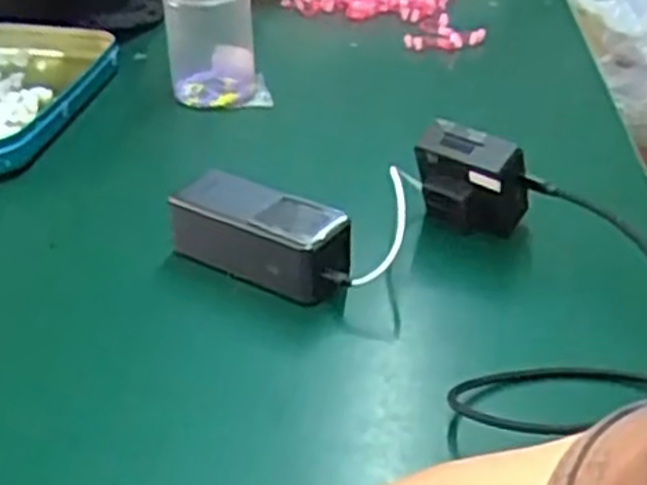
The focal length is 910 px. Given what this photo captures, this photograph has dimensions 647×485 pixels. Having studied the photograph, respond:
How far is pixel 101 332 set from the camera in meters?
0.612

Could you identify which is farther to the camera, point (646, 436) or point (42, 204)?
point (42, 204)

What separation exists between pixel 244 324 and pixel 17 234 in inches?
7.87

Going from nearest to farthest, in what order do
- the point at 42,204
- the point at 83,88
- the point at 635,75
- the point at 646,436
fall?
the point at 646,436 → the point at 42,204 → the point at 83,88 → the point at 635,75

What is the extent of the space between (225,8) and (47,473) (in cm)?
54.3

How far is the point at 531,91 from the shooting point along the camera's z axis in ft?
3.461

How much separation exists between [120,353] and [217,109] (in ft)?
1.352

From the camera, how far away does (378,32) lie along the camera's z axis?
1.182m

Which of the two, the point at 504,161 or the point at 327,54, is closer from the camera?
the point at 504,161

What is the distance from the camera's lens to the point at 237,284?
669mm

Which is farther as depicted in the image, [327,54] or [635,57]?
[635,57]

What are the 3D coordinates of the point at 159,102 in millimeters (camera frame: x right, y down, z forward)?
(-177, -151, 972)

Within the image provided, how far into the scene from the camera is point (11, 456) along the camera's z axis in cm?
52.6

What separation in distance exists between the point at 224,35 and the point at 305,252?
1.397 ft

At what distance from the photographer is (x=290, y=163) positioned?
0.944 meters

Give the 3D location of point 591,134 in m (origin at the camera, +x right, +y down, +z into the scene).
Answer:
(0.272, -0.110, 0.927)

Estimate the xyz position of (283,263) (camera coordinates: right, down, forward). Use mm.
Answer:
(-28, 15, 635)

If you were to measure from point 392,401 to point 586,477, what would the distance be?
10.14 inches

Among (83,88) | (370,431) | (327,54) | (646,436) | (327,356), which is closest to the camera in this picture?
(646,436)

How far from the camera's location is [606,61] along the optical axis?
7.904 ft

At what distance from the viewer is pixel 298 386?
56.8cm

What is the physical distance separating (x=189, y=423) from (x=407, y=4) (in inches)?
32.77

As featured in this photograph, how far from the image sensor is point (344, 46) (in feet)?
3.746
